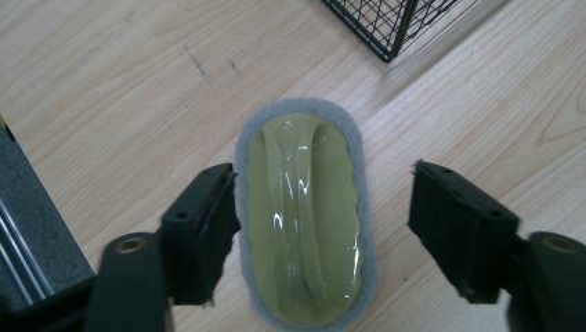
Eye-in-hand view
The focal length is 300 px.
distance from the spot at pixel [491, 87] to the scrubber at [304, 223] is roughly 14.8 centimeters
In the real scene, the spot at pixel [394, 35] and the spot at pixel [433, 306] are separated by 17.3 centimeters, point to point.
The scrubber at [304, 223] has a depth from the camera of 15.5 centimeters.
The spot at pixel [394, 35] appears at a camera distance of 20.1 centimeters.
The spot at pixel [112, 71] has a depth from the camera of 22.9 centimeters.
